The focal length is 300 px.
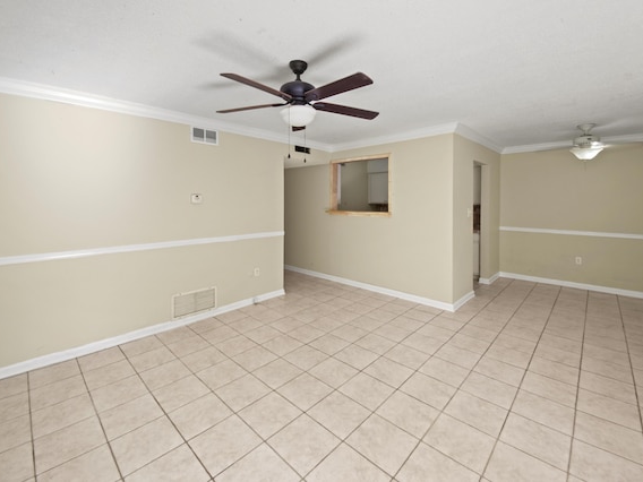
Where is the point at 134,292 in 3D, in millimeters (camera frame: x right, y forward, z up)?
(-2098, 3307, -577)

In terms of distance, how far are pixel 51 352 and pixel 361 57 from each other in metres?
3.77

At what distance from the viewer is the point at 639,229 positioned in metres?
4.77

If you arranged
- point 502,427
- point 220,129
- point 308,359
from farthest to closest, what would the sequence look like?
point 220,129 → point 308,359 → point 502,427

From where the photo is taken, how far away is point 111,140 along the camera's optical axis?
3.06 meters

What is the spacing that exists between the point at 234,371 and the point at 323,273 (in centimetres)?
342

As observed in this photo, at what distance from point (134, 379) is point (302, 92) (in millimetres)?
2744

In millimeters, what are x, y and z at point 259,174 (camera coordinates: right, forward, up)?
(-919, 4416, 977)

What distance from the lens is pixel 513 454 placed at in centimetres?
185

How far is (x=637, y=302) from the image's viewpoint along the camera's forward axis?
4598 mm

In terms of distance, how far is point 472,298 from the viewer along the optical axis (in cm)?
478

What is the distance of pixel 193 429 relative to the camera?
202cm

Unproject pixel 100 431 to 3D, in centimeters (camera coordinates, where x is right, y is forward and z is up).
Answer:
(-149, 198, -128)

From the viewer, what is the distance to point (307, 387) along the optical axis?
2.49 metres

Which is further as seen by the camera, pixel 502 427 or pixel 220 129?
pixel 220 129

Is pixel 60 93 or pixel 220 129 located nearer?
pixel 60 93

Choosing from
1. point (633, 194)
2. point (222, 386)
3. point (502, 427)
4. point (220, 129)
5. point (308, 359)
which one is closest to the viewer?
point (502, 427)

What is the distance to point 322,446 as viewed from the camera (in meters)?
1.89

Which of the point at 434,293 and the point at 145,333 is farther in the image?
the point at 434,293

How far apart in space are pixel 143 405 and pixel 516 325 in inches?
161

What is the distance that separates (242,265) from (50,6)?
126 inches

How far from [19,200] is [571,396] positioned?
4.92 metres

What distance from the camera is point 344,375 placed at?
8.77 ft
